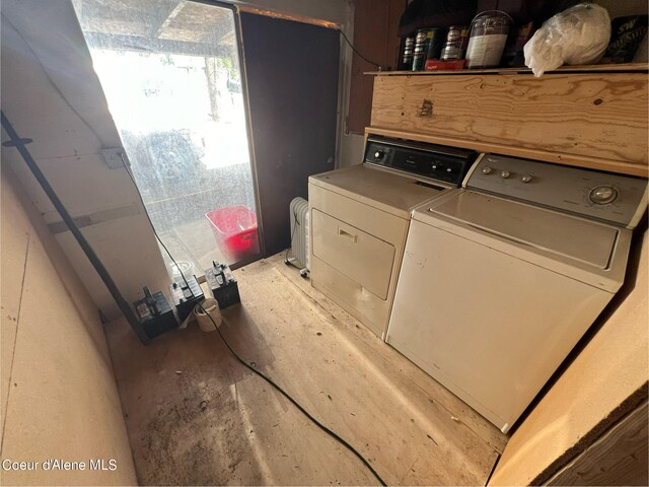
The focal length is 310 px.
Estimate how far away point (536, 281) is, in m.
0.985
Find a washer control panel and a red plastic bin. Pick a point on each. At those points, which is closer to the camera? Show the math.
Washer control panel: pixel (562, 187), depth ≈ 117.2 cm
Red plastic bin: pixel (234, 231), depth ≈ 212.7 cm
Compare the depths: 117.2 < 212.7
Answer: washer control panel
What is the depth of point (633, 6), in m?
1.112
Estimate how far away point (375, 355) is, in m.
1.598
